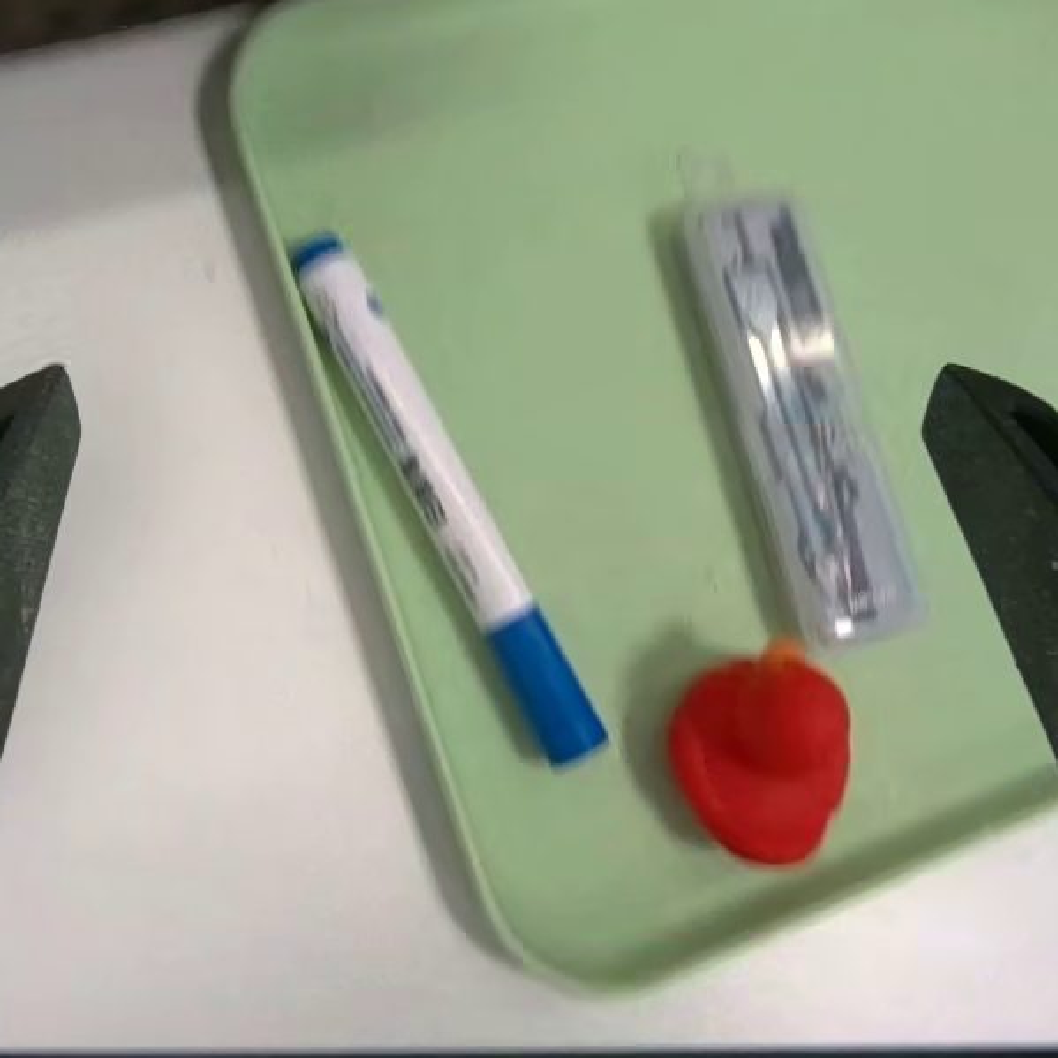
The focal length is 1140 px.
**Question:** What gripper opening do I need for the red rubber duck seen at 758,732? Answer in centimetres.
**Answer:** 4.4 centimetres

